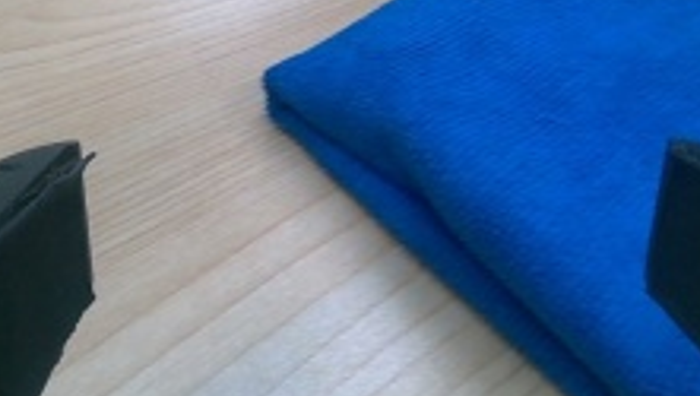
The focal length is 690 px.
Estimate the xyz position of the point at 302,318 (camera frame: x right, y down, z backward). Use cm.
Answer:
(-1.1, 2.7, -15.9)

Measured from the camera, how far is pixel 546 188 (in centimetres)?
15.9

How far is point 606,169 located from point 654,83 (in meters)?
0.037

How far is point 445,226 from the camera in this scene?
0.167m

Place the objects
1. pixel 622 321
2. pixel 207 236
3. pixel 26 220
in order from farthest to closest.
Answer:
pixel 207 236, pixel 622 321, pixel 26 220

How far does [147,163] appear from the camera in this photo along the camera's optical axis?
175 mm

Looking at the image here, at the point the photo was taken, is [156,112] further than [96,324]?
Yes

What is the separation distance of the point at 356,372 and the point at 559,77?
92 millimetres

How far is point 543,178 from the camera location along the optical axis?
0.161 meters

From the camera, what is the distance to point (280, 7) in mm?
215

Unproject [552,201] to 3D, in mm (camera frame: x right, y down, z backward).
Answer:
(45, 0, -157)

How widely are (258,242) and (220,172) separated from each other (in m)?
0.023

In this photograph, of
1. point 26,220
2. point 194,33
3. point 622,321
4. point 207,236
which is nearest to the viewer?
point 26,220

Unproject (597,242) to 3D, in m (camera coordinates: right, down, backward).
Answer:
(0.052, 0.009, -0.152)

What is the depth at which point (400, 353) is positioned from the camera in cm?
15.8

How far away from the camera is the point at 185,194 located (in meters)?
0.171

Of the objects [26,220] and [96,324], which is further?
[96,324]

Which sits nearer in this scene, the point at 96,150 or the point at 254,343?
the point at 254,343

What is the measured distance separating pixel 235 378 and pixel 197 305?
0.019 metres

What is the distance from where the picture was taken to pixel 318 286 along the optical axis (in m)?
0.163

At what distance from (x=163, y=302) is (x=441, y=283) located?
2.58 inches

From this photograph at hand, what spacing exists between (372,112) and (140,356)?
77 millimetres

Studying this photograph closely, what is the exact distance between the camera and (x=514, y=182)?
15.9cm
